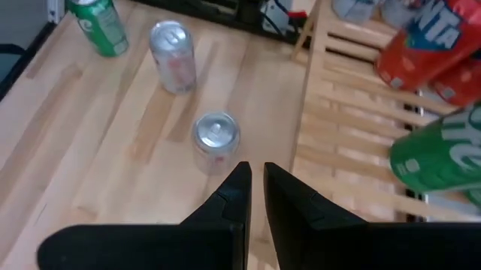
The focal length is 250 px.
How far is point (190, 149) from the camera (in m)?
0.418
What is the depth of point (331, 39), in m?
0.322
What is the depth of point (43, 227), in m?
0.352
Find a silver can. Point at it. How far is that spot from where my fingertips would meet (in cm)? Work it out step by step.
Where the fingertips would meet: at (262, 174), depth ≈ 10.9 cm
Silver can: at (216, 132), depth ≈ 30.6 cm
Forward = object depth − fingertip depth = 30.6 − 10.9 = 19.7 cm
Right of the fingertips ≈ -3.9 cm
Down from the fingertips ≈ -1.9 cm
Distance = √(forward² + right² + down²) = √(19.7² + (-3.9)² + (-1.9)²) = 20.2 cm
